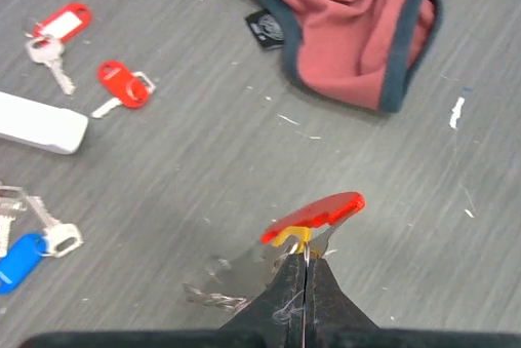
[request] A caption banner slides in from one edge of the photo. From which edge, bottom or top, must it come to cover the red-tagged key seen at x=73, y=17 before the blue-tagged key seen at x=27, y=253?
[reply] Top.
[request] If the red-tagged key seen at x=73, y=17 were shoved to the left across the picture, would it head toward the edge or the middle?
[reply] The edge.
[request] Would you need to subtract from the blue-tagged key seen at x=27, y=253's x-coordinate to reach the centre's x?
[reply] No.
